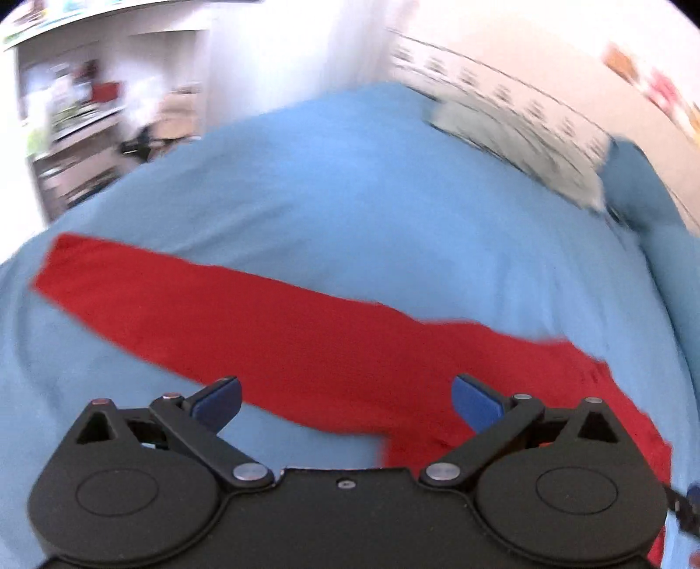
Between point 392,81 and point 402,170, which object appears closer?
point 402,170

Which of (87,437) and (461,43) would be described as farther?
(461,43)

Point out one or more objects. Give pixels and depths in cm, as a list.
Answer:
- long red sleeve (197, 302): 29.1 cm

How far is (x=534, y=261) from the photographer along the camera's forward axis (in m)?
0.52

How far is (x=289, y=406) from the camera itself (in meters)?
0.26

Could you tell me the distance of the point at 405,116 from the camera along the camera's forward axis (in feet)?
2.87

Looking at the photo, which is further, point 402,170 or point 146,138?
point 146,138

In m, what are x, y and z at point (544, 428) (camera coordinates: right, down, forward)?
(0.062, 0.038, 0.084)

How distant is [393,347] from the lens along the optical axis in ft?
1.04

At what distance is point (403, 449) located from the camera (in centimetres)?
25.2

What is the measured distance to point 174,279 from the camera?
0.984 ft

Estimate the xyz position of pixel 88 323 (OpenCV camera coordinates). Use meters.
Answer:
(-0.253, 0.015, 0.241)

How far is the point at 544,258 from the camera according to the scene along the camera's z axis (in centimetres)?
53.2

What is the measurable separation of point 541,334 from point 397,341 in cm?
22.9

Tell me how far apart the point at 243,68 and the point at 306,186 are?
1.838ft

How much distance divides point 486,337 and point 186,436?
0.35 metres

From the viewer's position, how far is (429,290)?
392mm

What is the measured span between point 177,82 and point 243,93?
0.23 meters
